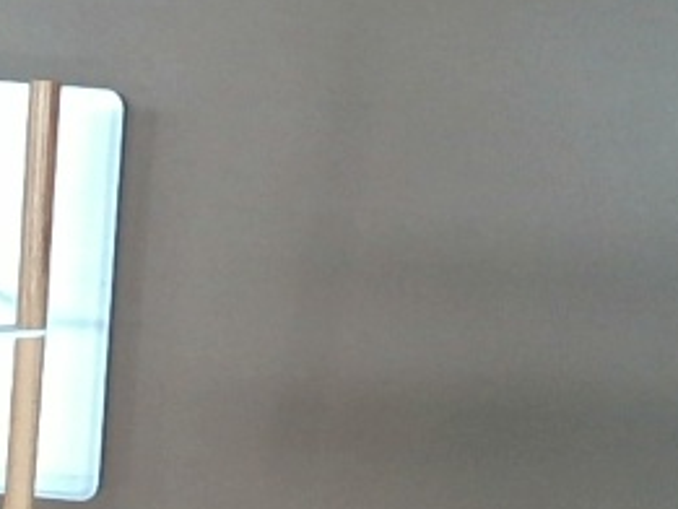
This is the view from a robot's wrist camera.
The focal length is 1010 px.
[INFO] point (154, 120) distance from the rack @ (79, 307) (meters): 0.116
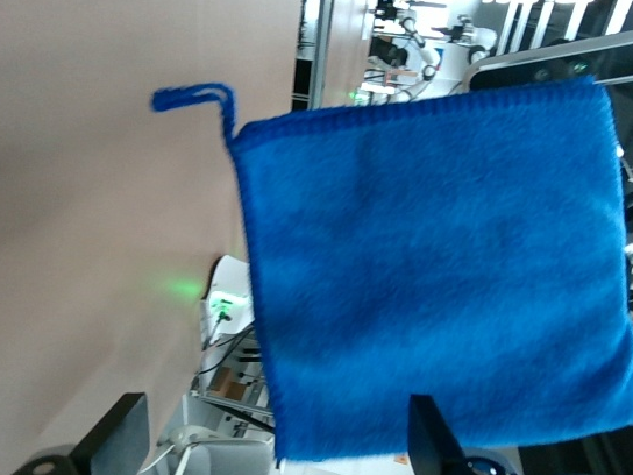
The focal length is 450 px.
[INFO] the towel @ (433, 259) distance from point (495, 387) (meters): 0.056
